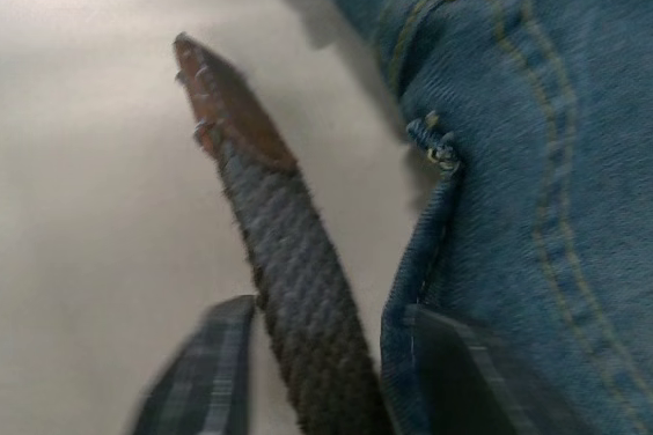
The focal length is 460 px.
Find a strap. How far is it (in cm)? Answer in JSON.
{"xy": [320, 346], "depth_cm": 8.7}
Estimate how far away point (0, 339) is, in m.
0.108
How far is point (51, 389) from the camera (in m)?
0.106
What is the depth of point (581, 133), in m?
0.108
